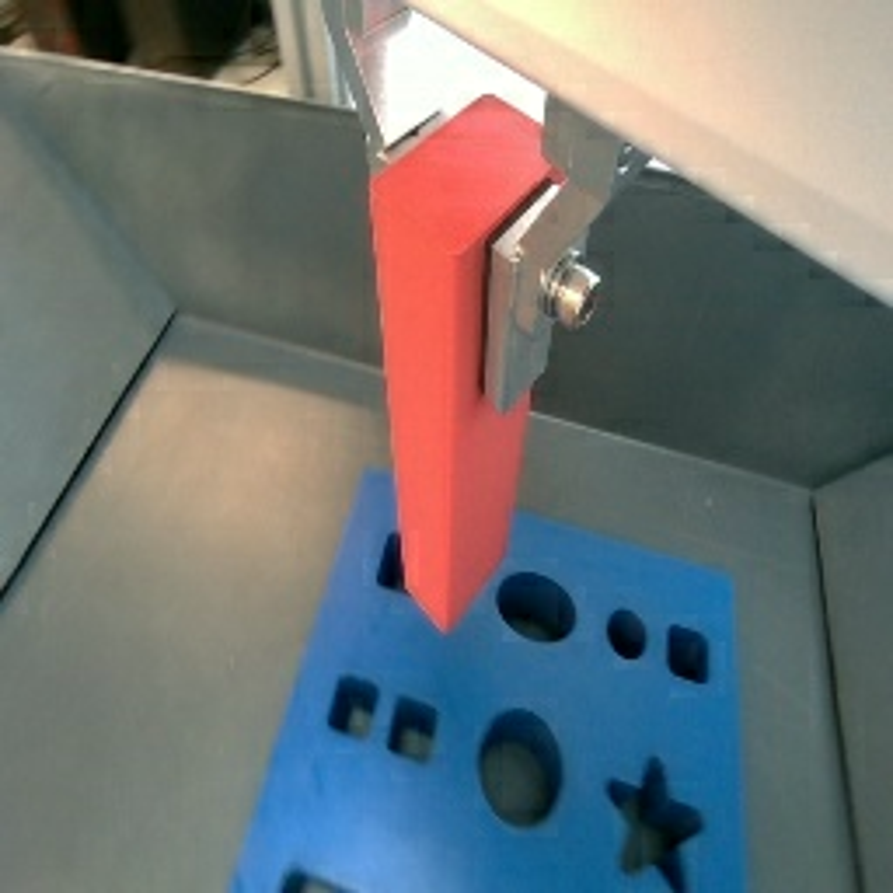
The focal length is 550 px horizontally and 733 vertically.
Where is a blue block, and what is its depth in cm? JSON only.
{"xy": [577, 730], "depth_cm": 27.9}
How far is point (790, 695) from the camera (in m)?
0.34
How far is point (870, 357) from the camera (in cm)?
34.7
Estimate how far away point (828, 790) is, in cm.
31.1
